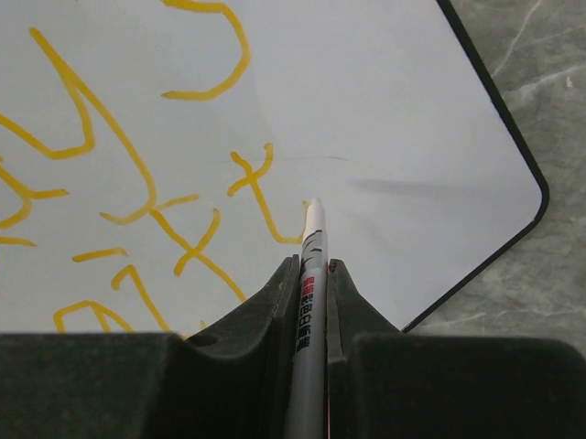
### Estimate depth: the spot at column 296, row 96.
roughly 8.0 inches

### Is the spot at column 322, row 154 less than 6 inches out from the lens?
no

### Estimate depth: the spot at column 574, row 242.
roughly 10.6 inches

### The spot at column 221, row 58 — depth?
roughly 7.6 inches

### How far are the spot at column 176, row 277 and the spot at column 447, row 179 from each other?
roughly 6.6 inches

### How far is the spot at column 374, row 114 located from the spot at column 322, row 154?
roughly 1.4 inches

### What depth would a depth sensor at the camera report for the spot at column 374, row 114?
roughly 8.2 inches

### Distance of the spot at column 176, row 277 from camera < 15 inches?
yes

